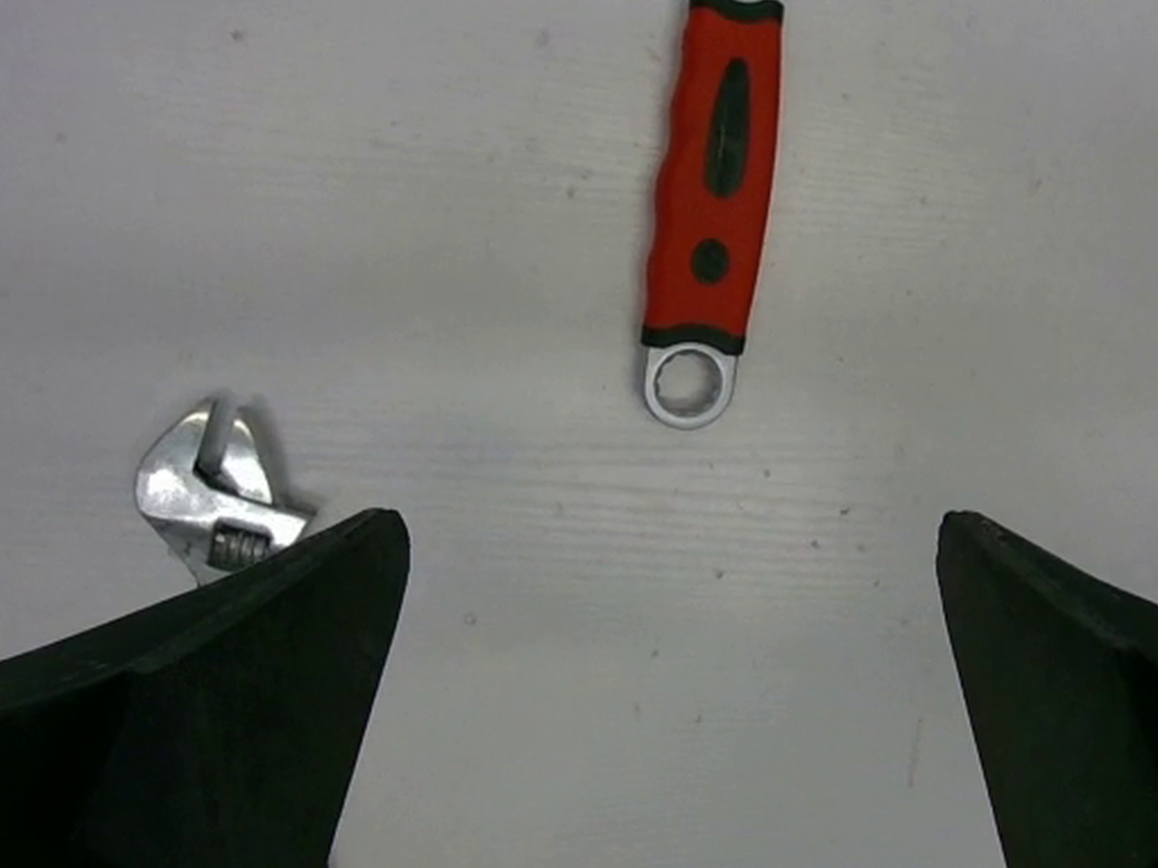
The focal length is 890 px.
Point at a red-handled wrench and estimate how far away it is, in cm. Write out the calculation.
Position in the image: (714, 180)
Endpoints: (672, 142), (773, 157)
Size in pixels = √((773 - 672)² + (157 - 142)²) = 102 px
Real size ≈ 3.1 cm
Distance = focal length × real size / size in pixels = 890 × 3.1 / 102 = 27.0 cm
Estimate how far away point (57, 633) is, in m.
0.27
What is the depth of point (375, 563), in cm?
13.7
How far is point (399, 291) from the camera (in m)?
0.27
